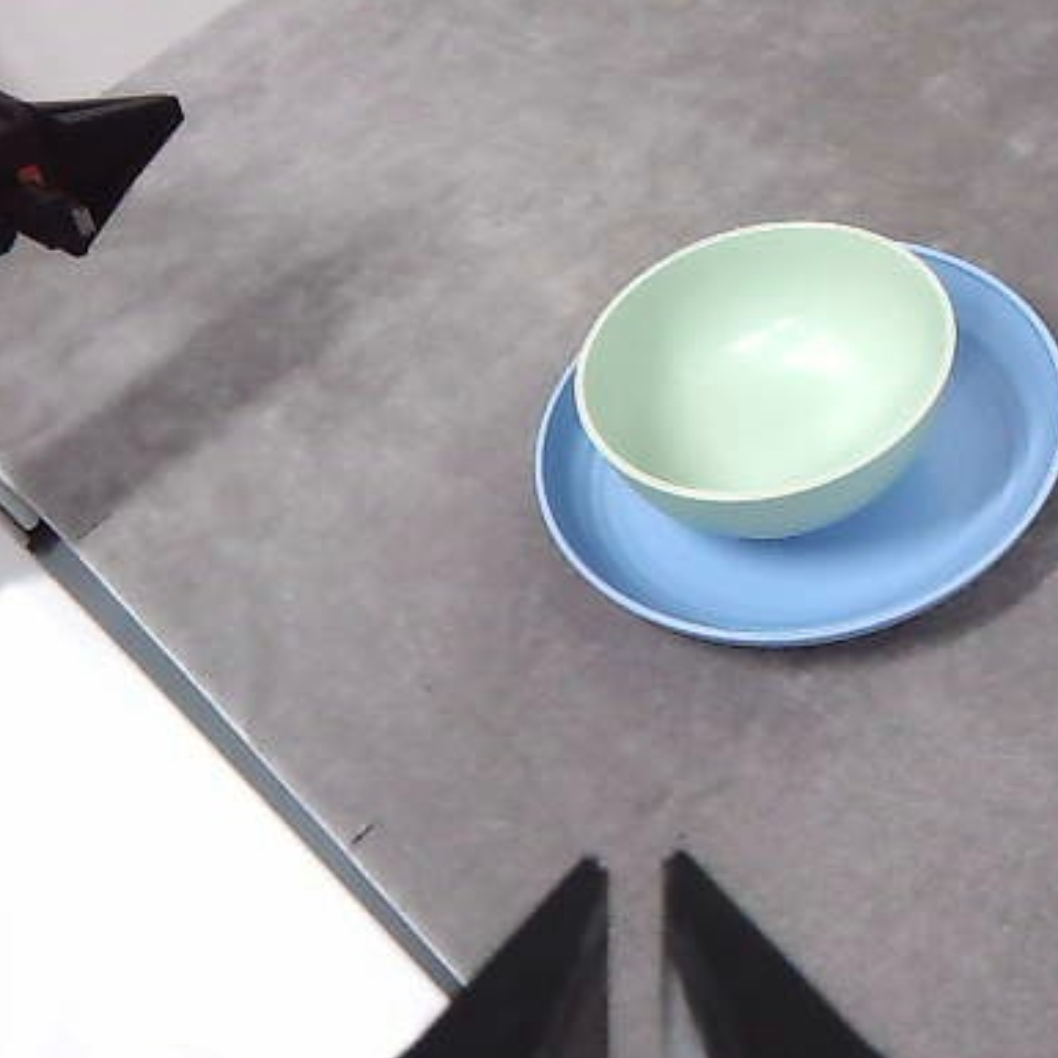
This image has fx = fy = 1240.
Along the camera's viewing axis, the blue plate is 0.436 metres out.
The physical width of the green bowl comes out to 0.134 metres.
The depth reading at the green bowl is 0.491 metres.
